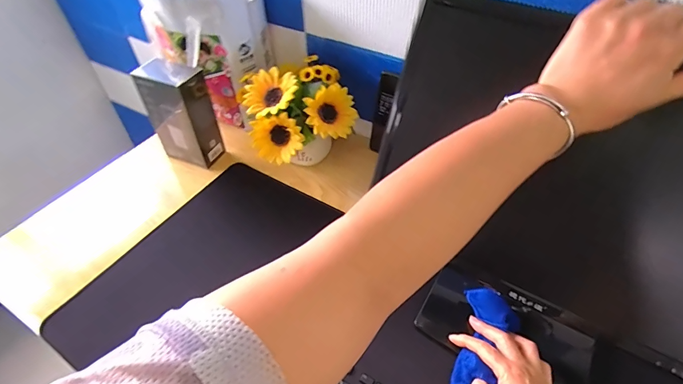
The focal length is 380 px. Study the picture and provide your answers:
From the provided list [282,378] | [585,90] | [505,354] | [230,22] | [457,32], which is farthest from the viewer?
[230,22]

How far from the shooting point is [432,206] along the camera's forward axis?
0.779 ft

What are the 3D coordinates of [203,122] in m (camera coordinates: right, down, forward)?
(-0.286, -0.145, 0.783)

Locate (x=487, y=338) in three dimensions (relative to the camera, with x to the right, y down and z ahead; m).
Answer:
(0.184, 0.184, 0.476)

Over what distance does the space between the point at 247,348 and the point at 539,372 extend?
1.295ft

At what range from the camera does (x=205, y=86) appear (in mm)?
683

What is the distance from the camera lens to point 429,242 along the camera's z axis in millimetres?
247

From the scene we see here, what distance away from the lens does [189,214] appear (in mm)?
660

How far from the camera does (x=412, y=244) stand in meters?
0.238

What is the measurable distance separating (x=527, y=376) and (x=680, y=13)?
367 millimetres

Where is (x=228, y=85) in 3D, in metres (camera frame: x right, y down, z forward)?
(-0.216, -0.204, 0.724)

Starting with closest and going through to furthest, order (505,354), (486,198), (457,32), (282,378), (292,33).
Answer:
(282,378)
(486,198)
(505,354)
(457,32)
(292,33)

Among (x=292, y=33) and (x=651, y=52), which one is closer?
(x=651, y=52)

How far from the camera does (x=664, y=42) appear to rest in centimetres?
28.1

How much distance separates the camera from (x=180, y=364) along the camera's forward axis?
0.564 ft

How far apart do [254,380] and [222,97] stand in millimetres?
659

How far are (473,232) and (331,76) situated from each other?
1.566 ft

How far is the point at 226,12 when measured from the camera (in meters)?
0.628

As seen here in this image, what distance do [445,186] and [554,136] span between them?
0.360 feet

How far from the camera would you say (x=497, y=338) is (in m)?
0.465

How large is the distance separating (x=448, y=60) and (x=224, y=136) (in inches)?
17.73

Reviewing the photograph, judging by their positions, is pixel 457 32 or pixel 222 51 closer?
pixel 457 32
